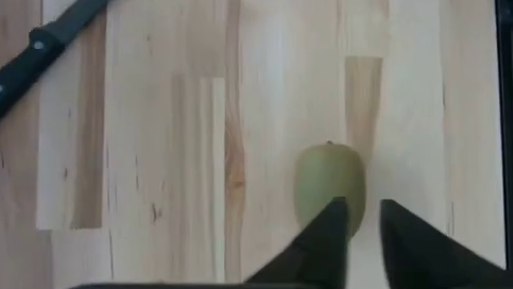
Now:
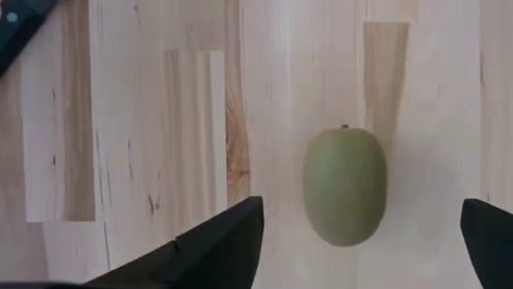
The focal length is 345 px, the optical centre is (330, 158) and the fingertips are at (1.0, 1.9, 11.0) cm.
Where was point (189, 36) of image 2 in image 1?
[194, 64]
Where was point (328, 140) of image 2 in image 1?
[315, 154]
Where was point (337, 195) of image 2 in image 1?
[324, 199]
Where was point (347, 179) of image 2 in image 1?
[332, 185]
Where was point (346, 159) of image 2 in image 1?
[331, 169]
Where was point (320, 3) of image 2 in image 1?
[307, 39]
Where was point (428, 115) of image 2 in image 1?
[399, 133]
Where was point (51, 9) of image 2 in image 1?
[71, 39]
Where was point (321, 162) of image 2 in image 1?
[310, 171]
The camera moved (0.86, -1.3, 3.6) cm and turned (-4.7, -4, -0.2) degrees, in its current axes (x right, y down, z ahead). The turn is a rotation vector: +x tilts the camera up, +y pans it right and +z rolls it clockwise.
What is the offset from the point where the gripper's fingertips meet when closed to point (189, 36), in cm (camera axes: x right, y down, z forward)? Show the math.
Same point in image 1: (194, 64)
Lens distortion: small
Without the rotation = (194, 64) rotated by (4.7, 4, 0.2) degrees = (218, 35)
Disparity in x = 218 - 189 = 29 px
Pixels from centre = 218 - 330 = -112 px
Depth = (focal length × move right - pixels from centre × move ahead) / disparity = (345 × 0.86 - (-112) × 3.6) / 29 = (296.7 - (-403.2)) / 29 = 699.9 / 29 = 24.1 cm
Right of the camera = (x - centre x) × depth / focal length = (189 - 330) × 24.1 / 345 = -9.8 cm
Down from the camera = (y - centre y) × depth / focal length = (36 - 158) × 24.1 / 345 = -8.5 cm
From the fingertips = (right, down, depth) - fingertips = (-9.8, -8.5, 24.1) - (1.0, 1.9, 11.0) = (-10.8, -10.4, 13.1) cm
Is that point where the fingertips would close? no
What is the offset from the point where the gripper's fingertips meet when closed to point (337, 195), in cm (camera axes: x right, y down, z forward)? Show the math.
Same point in image 1: (324, 199)
Lens distortion: small
Without the rotation = (324, 199) rotated by (4.7, 4, 0.2) degrees = (348, 171)
Disparity in y = 171 - 195 = -24 px
Pixels from centre = 171 - 158 = 13 px
Depth = (focal length × move down - pixels from centre × move ahead) / disparity = (345 × (-1.3) - 13 × 3.6) / (-24) = (-448.5 - 46.8) / (-24) = -495.3 / (-24) = 20.6 cm
Right of the camera = (x - centre x) × depth / focal length = (337 - 330) × 20.6 / 345 = 0.4 cm
Down from the camera = (y - centre y) × depth / focal length = (195 - 158) × 20.6 / 345 = 2.2 cm
From the fingertips = (right, down, depth) - fingertips = (0.4, 2.2, 20.6) - (1.0, 1.9, 11.0) = (-0.6, 0.3, 9.6) cm
Is that point where the fingertips would close? no
